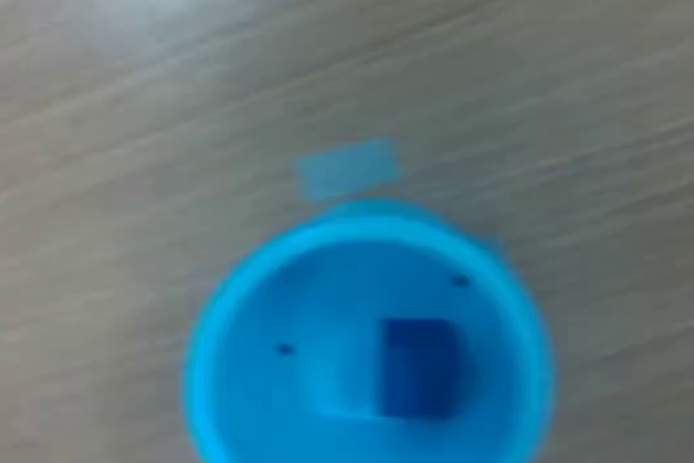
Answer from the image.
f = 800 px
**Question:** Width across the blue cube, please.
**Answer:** 27 millimeters

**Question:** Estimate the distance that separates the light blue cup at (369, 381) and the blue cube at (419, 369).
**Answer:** 32 millimeters

